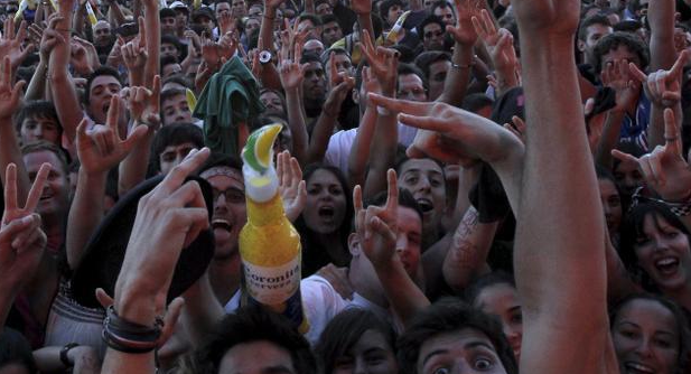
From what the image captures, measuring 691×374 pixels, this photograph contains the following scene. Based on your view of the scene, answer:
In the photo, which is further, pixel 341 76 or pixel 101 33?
pixel 101 33

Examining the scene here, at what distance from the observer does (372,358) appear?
2.57 m

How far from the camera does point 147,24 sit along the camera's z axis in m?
4.93

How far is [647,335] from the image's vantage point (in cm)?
260

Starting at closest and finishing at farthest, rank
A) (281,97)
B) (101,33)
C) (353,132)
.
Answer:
(353,132) → (281,97) → (101,33)

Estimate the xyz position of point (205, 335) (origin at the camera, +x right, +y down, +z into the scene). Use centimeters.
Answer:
(-44, 46, 249)

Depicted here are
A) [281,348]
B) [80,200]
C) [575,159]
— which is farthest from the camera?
[80,200]

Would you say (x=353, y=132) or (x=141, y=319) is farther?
(x=353, y=132)

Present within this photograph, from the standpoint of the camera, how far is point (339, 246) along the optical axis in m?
3.82

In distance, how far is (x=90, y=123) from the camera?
3.17 m

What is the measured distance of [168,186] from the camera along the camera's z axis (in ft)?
5.87

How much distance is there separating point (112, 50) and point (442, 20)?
3.16 m

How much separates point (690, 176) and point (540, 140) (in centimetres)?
144

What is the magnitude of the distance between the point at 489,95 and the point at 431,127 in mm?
3736

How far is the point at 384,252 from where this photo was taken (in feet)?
8.79

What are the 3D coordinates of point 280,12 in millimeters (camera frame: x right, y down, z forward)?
(-784, -2088, 9483)

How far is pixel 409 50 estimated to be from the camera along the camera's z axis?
742cm

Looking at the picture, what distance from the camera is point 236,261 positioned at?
3194mm

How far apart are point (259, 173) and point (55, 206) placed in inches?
70.7

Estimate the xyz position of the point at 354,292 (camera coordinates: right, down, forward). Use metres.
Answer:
(0.03, 0.41, 3.14)

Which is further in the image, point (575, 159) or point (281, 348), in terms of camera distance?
point (281, 348)

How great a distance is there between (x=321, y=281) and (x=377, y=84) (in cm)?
140

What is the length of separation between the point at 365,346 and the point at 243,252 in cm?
55
